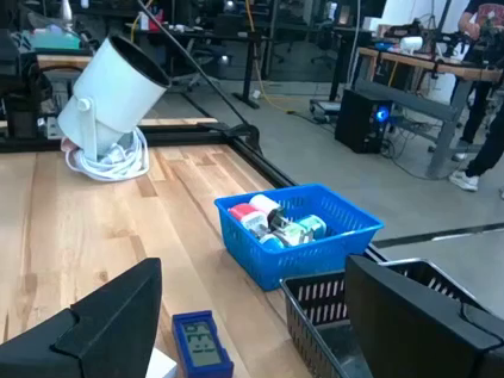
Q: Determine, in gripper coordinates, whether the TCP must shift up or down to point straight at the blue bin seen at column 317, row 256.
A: down
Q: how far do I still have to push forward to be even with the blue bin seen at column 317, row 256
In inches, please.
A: 9.7
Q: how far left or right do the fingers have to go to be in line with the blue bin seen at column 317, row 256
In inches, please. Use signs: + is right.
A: 3.1
